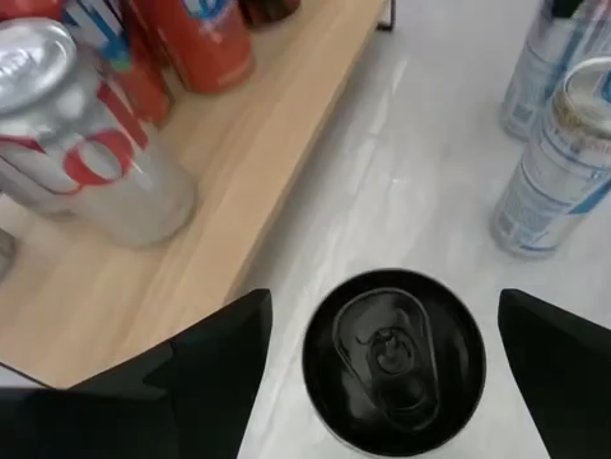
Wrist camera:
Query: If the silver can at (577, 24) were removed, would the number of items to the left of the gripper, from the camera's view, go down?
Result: No.
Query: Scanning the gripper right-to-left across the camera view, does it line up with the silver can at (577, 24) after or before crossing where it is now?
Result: Before.
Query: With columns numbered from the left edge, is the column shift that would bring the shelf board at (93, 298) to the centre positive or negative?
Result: Positive.
